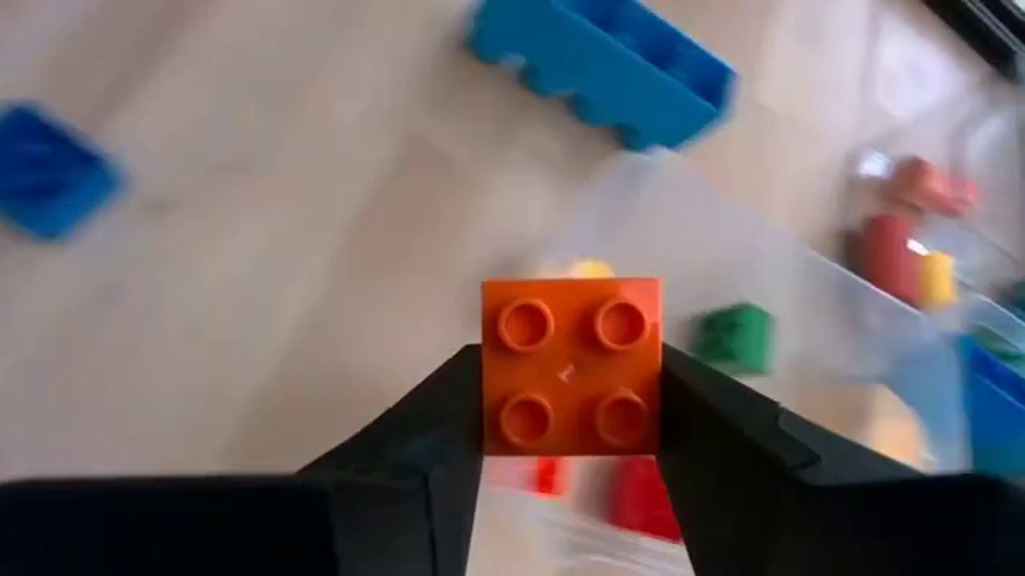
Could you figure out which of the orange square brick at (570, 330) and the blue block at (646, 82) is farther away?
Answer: The blue block, I'd say.
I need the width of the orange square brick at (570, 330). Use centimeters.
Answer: Probably around 3.2 cm.
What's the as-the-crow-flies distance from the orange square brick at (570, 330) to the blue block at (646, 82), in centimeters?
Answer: Straight line: 19.4 cm.
